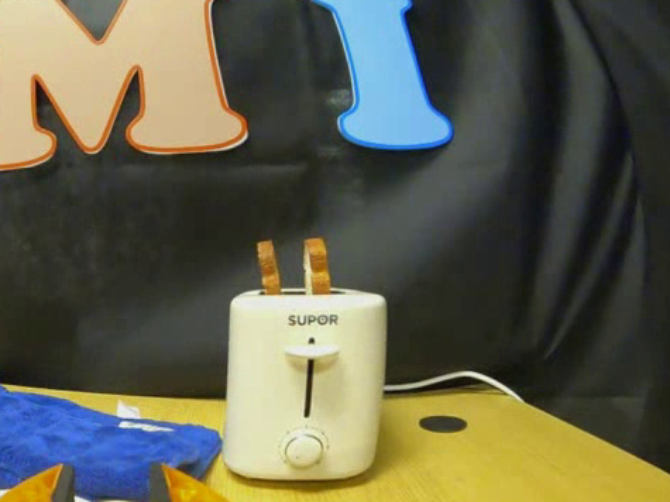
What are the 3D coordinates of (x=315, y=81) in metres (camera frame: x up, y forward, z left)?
(0.259, 0.590, 0.007)

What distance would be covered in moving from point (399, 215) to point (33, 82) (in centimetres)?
54.6

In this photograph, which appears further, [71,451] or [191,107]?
[191,107]

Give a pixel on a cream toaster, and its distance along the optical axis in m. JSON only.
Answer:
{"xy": [305, 382], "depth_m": 0.326}

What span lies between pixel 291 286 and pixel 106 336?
0.27m

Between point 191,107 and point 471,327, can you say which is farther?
point 471,327

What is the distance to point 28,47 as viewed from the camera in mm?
487

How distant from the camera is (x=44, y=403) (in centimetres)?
39.1

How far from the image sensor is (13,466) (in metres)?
0.23

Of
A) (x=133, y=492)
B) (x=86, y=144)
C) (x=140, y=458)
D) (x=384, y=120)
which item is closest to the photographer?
(x=133, y=492)

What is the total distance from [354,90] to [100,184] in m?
0.38

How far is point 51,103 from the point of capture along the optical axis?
50.4 cm

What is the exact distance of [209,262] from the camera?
0.57 meters

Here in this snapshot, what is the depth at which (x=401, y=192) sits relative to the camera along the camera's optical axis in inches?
23.62

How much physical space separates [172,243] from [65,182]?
178 millimetres

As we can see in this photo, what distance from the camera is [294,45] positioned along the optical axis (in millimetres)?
588

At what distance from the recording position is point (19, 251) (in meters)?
0.51

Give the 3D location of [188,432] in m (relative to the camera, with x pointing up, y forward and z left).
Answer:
(-0.201, 0.391, 0.129)
